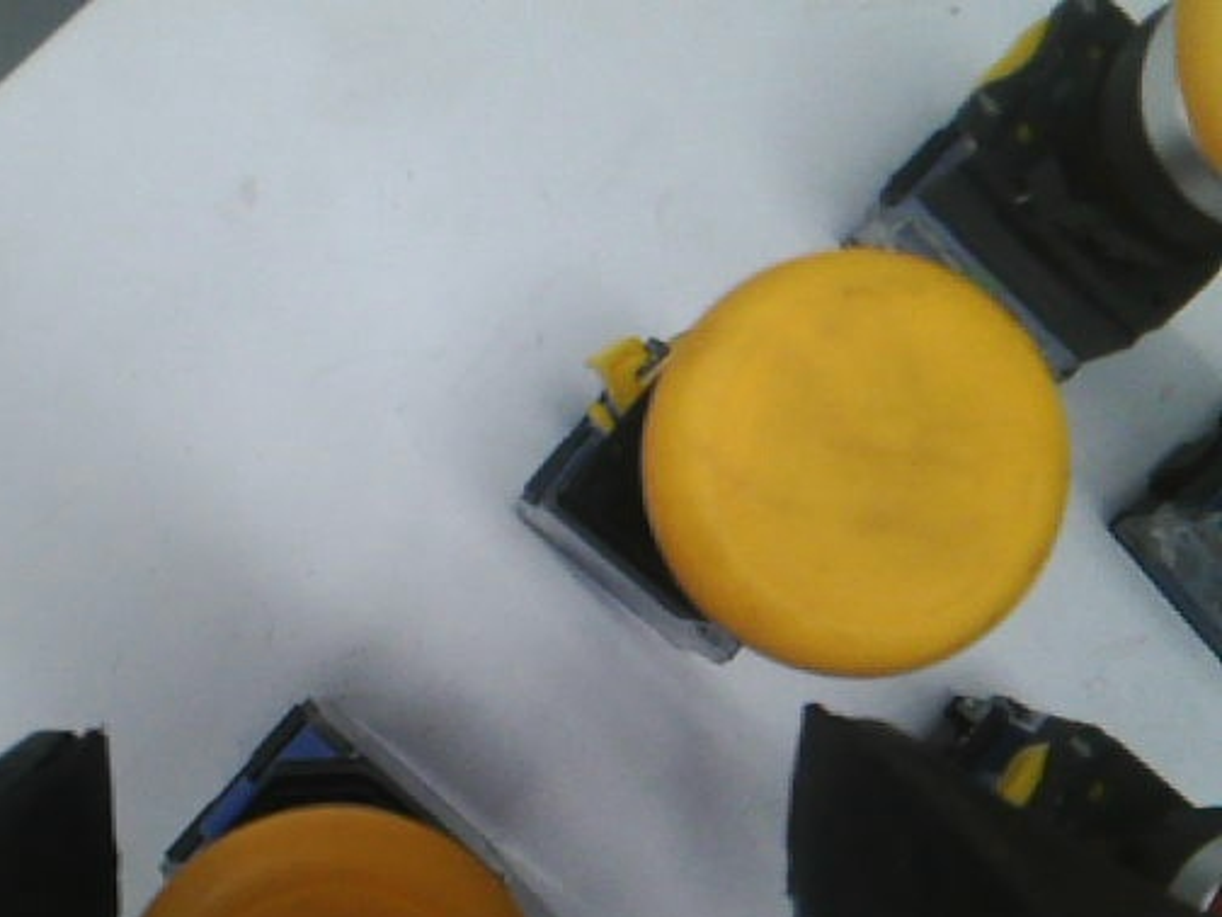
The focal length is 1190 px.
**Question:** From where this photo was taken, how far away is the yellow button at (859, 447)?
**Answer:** 10.5 cm

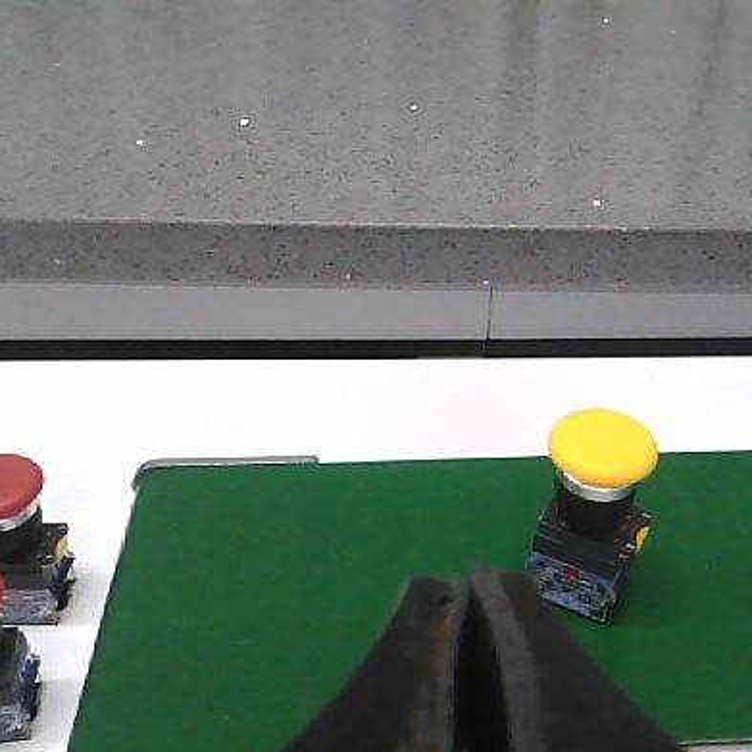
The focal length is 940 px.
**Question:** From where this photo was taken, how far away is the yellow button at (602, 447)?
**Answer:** 31.0 cm

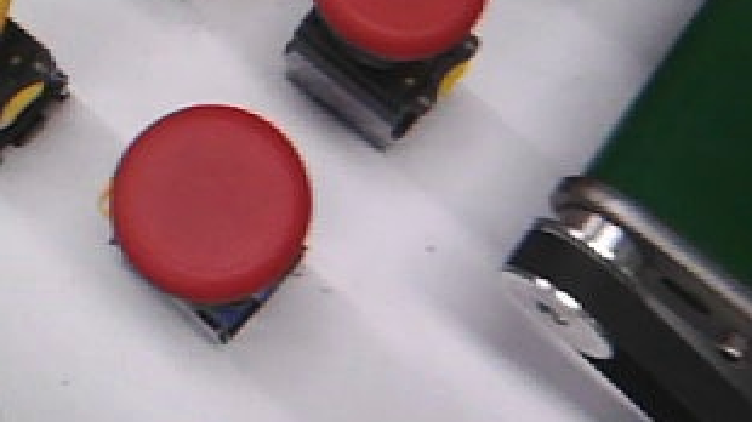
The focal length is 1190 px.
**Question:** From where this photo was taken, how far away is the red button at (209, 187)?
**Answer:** 22.6 cm

